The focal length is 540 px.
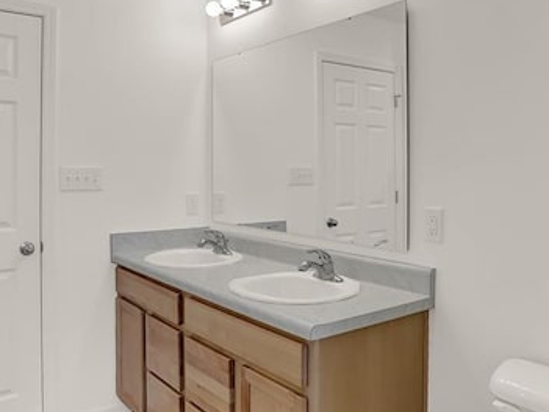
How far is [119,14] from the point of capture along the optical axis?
2607 millimetres

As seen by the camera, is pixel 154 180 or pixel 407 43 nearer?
pixel 407 43

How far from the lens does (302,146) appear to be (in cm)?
230

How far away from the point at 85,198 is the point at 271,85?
3.38ft

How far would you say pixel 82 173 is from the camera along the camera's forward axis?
8.23 feet

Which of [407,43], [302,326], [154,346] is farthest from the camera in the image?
[154,346]

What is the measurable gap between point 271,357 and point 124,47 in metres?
1.75

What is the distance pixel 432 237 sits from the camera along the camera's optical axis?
1776mm

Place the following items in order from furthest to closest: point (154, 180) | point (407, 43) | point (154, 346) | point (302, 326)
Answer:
point (154, 180), point (154, 346), point (407, 43), point (302, 326)

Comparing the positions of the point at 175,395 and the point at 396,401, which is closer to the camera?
the point at 396,401

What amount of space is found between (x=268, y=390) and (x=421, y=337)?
54 cm

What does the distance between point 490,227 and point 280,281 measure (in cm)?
80

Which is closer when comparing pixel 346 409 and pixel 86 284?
pixel 346 409

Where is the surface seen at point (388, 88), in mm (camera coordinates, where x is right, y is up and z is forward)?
(401, 414, 1891)

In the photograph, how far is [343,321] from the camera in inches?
59.8

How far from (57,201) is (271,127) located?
1048 millimetres

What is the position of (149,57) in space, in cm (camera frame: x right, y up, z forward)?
(-64, 76, 270)

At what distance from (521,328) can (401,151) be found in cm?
67

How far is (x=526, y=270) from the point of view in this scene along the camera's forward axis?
60.4 inches

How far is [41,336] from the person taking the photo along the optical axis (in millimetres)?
2481

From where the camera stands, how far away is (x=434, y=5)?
1.75 metres

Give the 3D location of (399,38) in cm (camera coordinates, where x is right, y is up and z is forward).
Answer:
(43, 57, 183)

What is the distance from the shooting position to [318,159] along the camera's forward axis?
2225 millimetres
